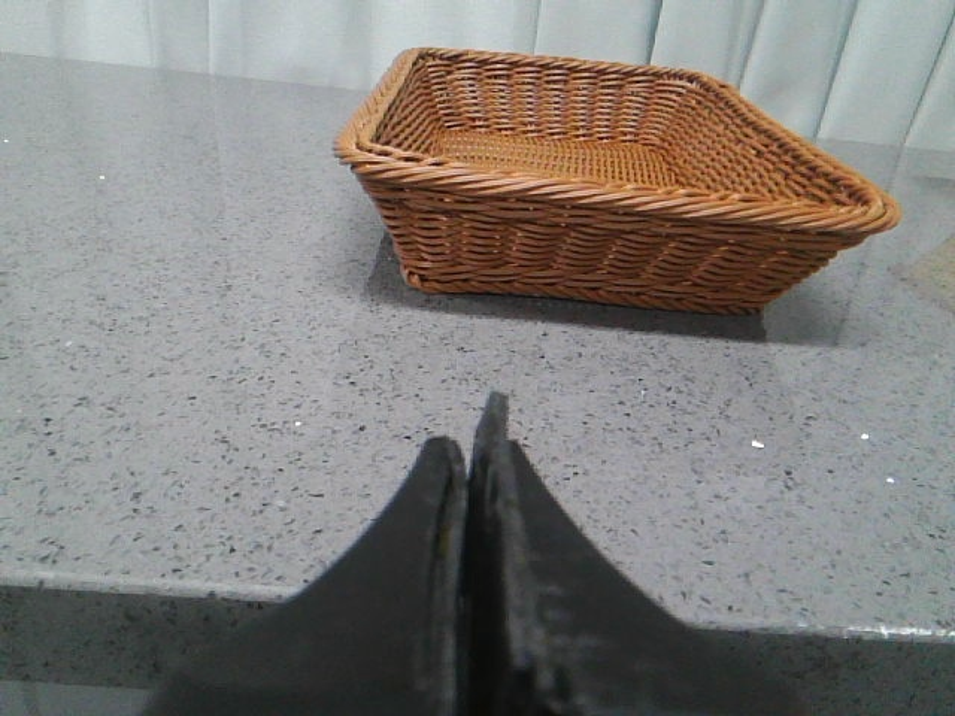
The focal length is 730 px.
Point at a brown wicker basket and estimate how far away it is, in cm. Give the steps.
Location: (605, 182)
Edge pixels: (348, 163), (894, 203)
Size in the image = sqrt((894 - 348)^2 + (203 - 163)^2) = 547 px
Actual size ≈ 22.7 cm
Distance = focal length * actual size / size in the image = 730 * 22.7 / 547 = 30.3 cm
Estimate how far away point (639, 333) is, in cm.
32.4
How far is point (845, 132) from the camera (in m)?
0.760
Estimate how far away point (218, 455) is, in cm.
22.5
